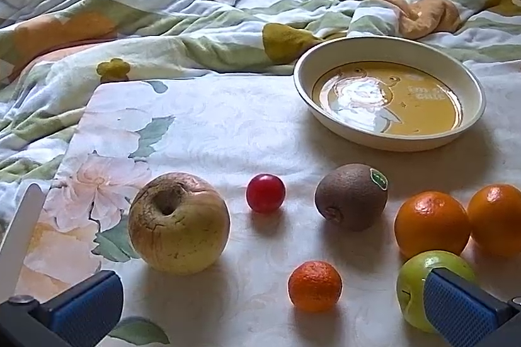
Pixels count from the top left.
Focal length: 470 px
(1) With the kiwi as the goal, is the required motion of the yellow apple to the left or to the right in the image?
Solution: right
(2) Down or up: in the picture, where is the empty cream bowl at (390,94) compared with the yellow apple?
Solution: up
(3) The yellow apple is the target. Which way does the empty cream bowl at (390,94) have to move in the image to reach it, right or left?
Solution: left
